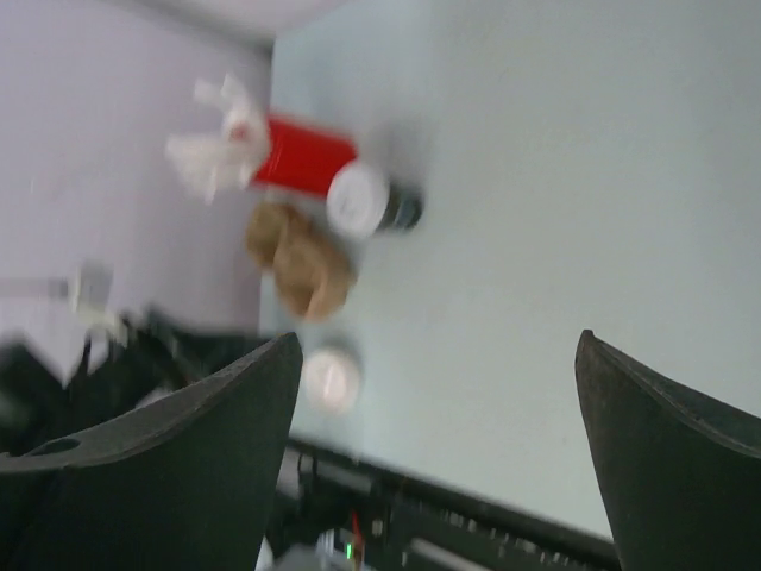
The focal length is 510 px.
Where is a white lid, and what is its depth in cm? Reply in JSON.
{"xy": [358, 189], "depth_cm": 61.5}
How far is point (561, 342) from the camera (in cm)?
55.0
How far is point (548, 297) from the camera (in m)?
0.562
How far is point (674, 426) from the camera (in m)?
0.086
